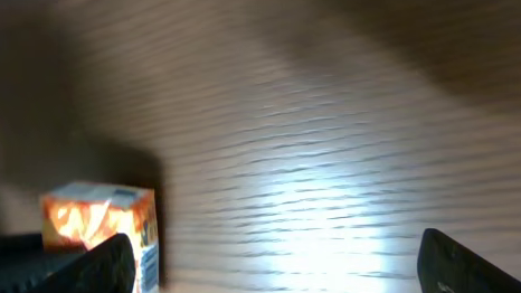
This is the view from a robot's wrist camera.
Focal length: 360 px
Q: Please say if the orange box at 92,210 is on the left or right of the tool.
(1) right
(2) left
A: (2)
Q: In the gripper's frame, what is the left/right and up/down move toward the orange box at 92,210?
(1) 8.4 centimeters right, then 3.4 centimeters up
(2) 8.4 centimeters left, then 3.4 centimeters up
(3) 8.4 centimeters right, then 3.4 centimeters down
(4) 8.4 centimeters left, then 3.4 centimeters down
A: (4)
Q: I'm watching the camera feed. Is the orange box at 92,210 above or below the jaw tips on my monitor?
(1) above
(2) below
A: (1)
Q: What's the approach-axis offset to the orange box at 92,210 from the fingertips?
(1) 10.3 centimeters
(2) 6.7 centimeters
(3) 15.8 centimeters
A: (2)
